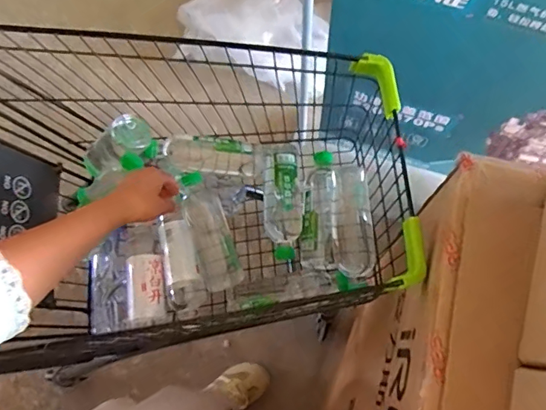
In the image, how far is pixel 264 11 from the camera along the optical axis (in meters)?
1.373

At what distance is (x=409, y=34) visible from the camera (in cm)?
89.3

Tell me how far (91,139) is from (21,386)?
76.0 cm

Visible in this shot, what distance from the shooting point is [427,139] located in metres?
1.084

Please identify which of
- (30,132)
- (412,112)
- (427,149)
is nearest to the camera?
(30,132)

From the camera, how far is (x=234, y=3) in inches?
54.03

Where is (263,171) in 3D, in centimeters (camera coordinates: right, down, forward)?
(-1.7, -6.1, 86.1)

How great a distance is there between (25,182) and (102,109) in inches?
6.35

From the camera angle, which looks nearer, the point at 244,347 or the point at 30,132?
the point at 30,132

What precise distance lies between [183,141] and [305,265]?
293 mm

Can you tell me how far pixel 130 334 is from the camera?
0.790 metres

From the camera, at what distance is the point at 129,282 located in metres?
0.833

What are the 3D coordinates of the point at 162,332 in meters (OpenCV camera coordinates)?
(-0.188, 0.217, 0.807)

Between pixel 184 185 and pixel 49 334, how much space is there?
306 mm

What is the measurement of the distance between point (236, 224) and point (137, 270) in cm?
18.7

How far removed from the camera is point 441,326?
46.4 centimetres

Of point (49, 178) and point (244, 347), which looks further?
point (244, 347)

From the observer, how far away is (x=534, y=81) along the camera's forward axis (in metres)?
0.933

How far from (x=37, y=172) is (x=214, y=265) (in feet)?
1.067

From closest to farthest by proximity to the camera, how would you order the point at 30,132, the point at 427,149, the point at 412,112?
the point at 30,132
the point at 412,112
the point at 427,149

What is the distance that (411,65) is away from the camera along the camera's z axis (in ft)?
3.125

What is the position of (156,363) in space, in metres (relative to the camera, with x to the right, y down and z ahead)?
(-0.291, 0.398, 1.189)

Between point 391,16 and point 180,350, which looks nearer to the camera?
point 391,16
